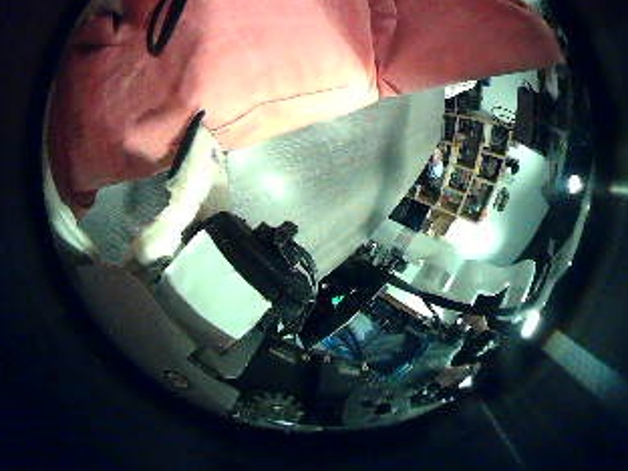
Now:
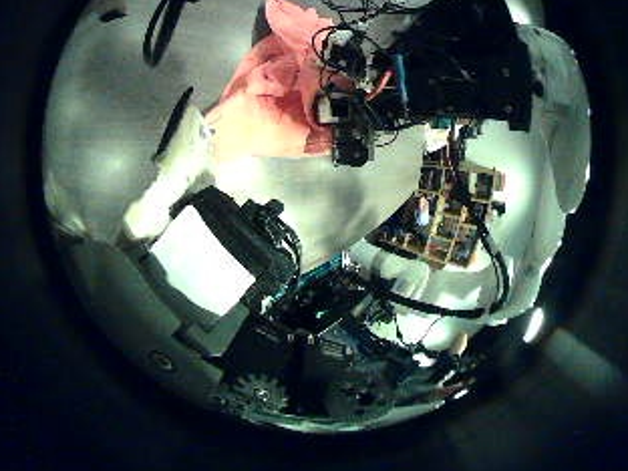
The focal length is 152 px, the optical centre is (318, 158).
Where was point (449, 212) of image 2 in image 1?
[463, 163]
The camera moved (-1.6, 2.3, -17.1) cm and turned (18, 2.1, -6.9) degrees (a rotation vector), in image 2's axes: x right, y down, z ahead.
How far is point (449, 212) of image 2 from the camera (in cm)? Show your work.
In image 1: (463, 163)
Lens distortion: too large to triangulate
Estimated depth ≈ 170.7 cm
